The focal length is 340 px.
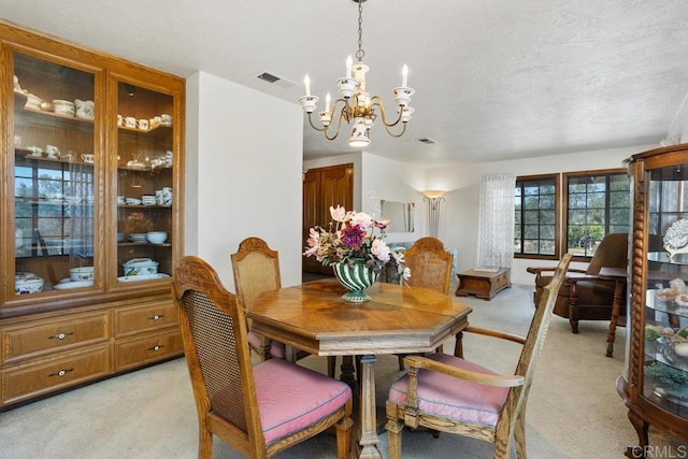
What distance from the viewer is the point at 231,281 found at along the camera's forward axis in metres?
3.15

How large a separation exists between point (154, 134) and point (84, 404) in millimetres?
2077

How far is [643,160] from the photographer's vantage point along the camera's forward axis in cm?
163

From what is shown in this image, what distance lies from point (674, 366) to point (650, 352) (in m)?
0.09

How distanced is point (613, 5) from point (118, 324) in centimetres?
383

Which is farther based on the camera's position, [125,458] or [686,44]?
[686,44]

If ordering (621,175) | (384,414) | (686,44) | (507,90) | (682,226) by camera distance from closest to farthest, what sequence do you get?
(682,226), (384,414), (686,44), (507,90), (621,175)

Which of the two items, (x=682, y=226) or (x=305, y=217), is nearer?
(x=682, y=226)

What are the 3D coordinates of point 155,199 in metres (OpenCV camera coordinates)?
(-1.62, -0.26, 2.96)

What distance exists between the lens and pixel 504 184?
6805 millimetres

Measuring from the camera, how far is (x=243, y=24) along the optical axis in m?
2.19

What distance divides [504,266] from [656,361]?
17.5 ft

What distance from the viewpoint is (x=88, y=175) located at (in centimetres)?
254

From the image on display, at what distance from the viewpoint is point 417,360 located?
138cm

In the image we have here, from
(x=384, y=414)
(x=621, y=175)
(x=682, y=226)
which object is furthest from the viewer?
(x=621, y=175)

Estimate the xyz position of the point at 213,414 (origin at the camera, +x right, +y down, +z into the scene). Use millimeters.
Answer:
(-524, 741, 1381)

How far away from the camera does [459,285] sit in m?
5.75

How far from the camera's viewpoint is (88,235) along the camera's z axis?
8.35ft

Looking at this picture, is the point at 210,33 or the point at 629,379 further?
the point at 210,33

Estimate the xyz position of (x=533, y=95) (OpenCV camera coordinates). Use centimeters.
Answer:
(184, -130, 334)

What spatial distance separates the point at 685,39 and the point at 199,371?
3538 millimetres

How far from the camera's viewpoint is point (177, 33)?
90.7 inches

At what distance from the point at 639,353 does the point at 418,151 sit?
4.76 meters
